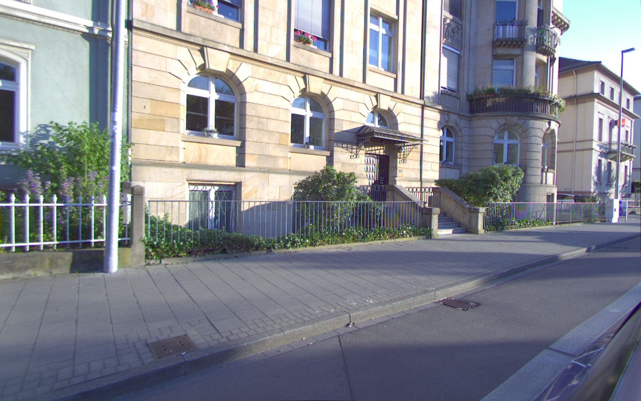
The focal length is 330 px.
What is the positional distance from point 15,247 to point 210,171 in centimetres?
524

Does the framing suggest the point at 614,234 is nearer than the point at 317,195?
No

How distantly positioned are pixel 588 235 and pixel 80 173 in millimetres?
15916

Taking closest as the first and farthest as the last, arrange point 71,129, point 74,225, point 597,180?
point 74,225
point 71,129
point 597,180

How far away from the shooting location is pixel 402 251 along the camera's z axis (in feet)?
25.6

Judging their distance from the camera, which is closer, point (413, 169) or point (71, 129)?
point (71, 129)

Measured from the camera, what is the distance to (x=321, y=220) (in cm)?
906

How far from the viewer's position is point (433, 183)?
15931 millimetres

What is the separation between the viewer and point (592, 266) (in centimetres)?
741

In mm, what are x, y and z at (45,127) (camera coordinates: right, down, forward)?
(-6333, -1554, 7751)

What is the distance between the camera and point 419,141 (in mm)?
15422

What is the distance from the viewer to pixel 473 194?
42.6ft

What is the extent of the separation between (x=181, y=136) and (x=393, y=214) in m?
7.19

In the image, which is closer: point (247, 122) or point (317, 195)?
point (317, 195)

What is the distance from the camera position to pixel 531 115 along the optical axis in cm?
1705

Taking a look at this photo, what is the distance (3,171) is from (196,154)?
4.27 meters

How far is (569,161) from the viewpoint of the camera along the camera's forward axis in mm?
30259

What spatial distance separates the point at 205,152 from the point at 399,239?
622 cm

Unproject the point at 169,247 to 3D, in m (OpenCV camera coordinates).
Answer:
(-2.62, 0.88, 5.90)

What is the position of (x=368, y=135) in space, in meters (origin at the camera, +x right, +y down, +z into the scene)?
(1.98, -2.27, 12.70)

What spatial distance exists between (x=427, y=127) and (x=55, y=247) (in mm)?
14628

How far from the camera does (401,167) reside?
14.7 meters

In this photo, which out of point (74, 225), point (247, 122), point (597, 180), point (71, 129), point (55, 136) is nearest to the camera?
point (74, 225)
